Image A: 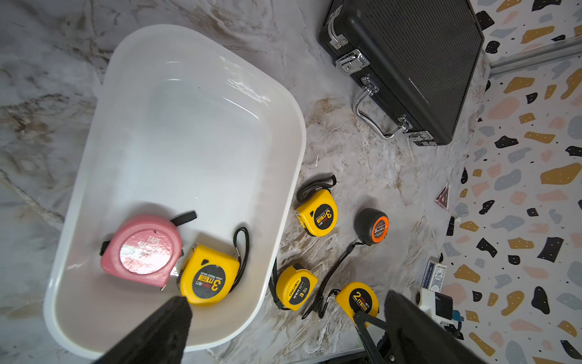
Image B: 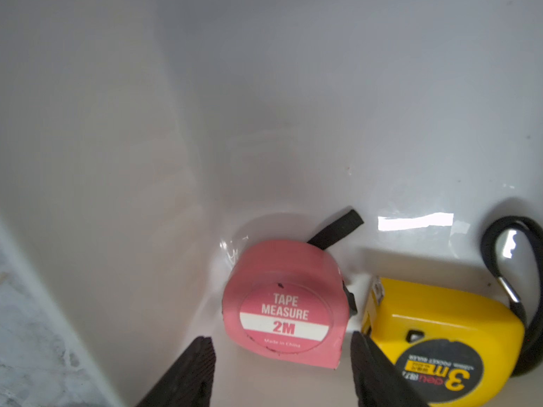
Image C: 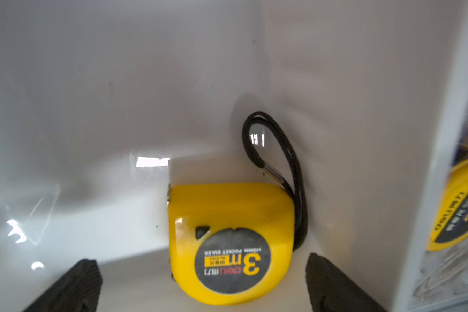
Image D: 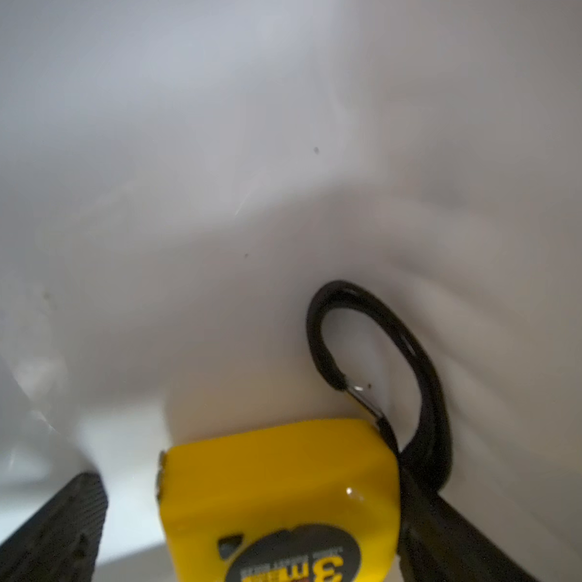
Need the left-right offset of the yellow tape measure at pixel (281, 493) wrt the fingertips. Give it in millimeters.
Measured left/right from the fingertips, the yellow tape measure at pixel (281, 493) sits 8 millimetres to the right.
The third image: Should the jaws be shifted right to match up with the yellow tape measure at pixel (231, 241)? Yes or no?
Yes.
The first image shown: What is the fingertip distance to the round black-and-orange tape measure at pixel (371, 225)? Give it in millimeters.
The distance separating the round black-and-orange tape measure at pixel (371, 225) from the fingertips is 275 millimetres.
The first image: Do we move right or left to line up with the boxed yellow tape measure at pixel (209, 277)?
With respect to the fingers, the boxed yellow tape measure at pixel (209, 277) is located on the left.
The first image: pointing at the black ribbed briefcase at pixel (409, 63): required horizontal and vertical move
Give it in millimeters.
The alignment correction needed for the black ribbed briefcase at pixel (409, 63) in the gripper frame is 168 millimetres to the right and 107 millimetres up.
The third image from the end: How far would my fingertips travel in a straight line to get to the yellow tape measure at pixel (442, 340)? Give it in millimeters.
Measured from the fingertips, the yellow tape measure at pixel (442, 340) is 62 millimetres away.
